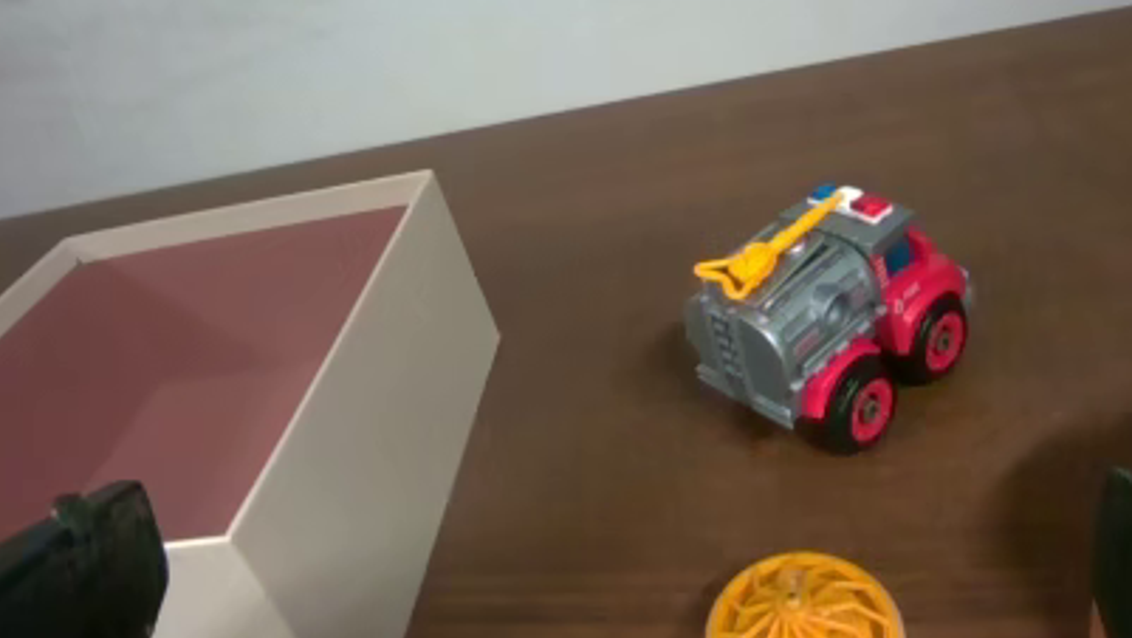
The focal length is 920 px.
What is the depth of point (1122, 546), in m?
0.09
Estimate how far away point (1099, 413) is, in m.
0.31
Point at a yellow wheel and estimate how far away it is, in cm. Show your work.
Position in the image: (811, 636)
Endpoints: (707, 628), (901, 628)
Size in pixels = 901 - 707 = 194 px
True size ~ 5.1 cm
Depth = focal length * true size / size in pixels = 920 * 5.1 / 194 = 24.2 cm
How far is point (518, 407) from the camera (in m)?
0.39
